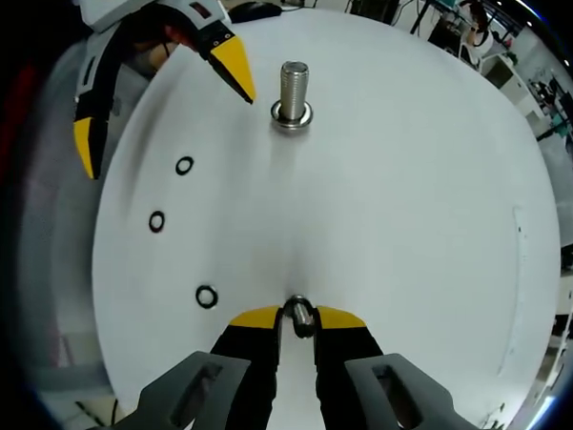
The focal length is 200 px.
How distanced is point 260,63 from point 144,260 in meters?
0.253

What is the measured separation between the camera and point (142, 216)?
0.497ft

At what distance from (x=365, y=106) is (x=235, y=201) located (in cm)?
16.7

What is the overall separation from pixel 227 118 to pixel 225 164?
0.053m

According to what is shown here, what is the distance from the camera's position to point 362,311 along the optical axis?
5.39 inches

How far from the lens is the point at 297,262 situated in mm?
145

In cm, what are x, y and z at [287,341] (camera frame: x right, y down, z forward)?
(0.0, 9.5, 13.1)

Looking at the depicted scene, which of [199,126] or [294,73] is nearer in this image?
[294,73]

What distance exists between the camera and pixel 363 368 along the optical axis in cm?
4.8

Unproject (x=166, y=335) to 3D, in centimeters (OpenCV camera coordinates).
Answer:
(-10.3, 10.2, 12.8)

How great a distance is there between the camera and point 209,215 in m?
0.153

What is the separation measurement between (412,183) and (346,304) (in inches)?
4.93

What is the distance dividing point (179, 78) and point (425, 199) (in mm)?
324

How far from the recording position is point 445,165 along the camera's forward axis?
0.171 metres

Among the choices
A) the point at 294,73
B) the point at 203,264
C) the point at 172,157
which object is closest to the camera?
the point at 294,73

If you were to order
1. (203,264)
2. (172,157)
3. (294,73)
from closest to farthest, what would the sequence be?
(294,73) < (203,264) < (172,157)

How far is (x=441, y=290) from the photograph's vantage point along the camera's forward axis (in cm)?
14.0

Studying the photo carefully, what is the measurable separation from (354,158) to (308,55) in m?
0.169

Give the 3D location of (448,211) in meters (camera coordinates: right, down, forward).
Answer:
(0.165, -0.005, 0.158)

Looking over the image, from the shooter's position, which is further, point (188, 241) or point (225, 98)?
point (225, 98)

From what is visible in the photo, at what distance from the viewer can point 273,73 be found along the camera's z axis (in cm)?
19.4

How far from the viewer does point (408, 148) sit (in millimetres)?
173
